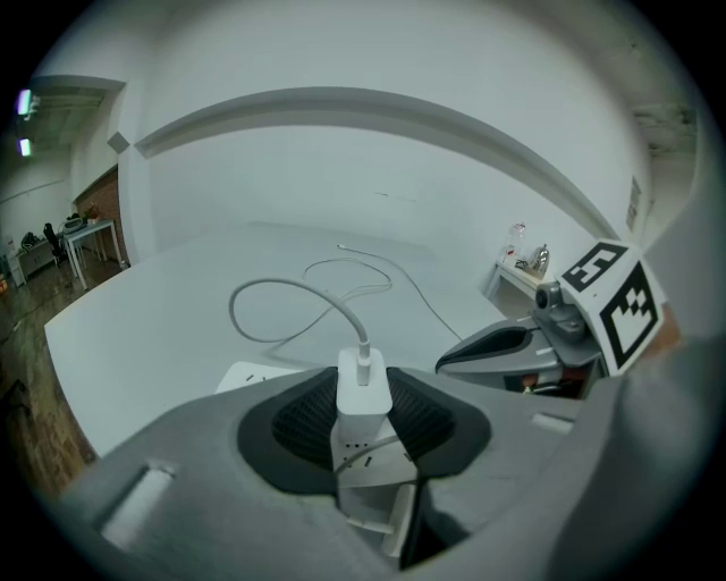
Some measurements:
How far does point x=211, y=320 lie from the point of view of this shot? Give it in centimeters. 19.7
Estimate the distance from the camera to the white charger @ x=364, y=386. Give it in centimeters. 9.4
Where along the depth axis is point x=288, y=356, counting from the camera? Give it in centimeters. 18.0
How far from the camera would you say point x=419, y=184 is? Give it in centimeters. 86.1
Tell me how far into the scene point x=489, y=382 sits, measured from the camera. Give it in centimeters. 10.8
How far away from the viewer does point x=405, y=140 sit? Give it in centimeters. 75.6
